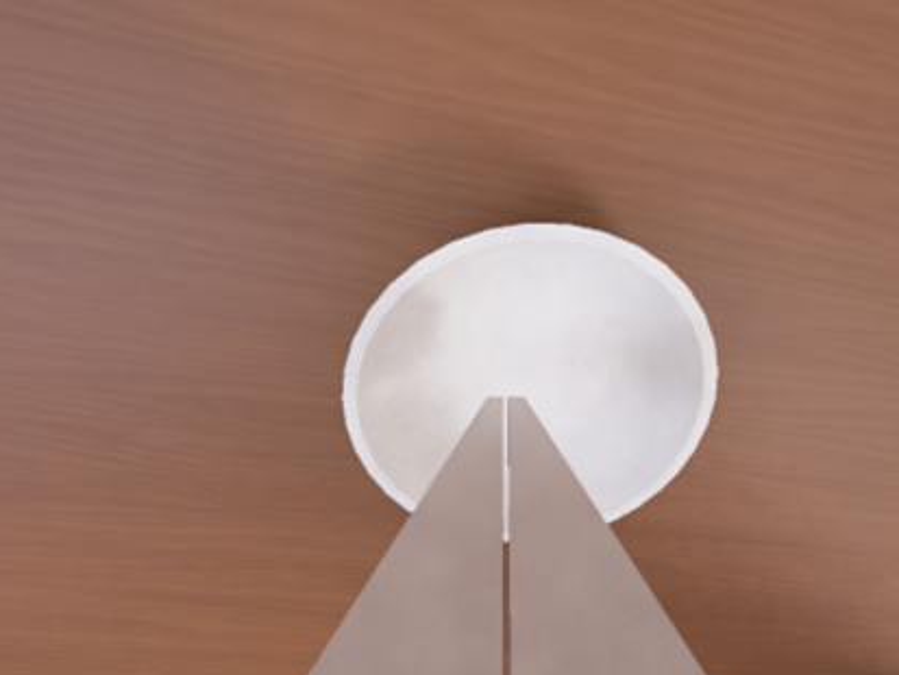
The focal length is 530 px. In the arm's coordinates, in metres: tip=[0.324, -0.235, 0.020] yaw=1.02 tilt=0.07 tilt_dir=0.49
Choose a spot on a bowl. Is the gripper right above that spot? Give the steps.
Bowl: at (543, 342)
Going straight down, the gripper lands at: (499, 371)
Offset right in the image ≈ 0.011 m
Offset up in the image ≈ 0.008 m
Image right, in the arm's axes = (cos(yaw), sin(yaw)) = (cos(1.02), sin(1.02)) = (0.523, 0.852)
Image up, in the arm's axes = (-sin(yaw), cos(yaw)) = (-0.852, 0.523)
Move = offset right × image right + offset up × image up = 0.011 × (0.523, 0.852) + 0.008 × (-0.852, 0.523) = (-0.001, 0.014) m
Goal = tip + move = (0.324, -0.235) + (-0.001, 0.014) = (0.323, -0.221) m
Distance to move = √((-0.001)² + 0.014²) = 0.014 m
Lined up (within 0.02 m)? 0.014 < 0.02, so yes
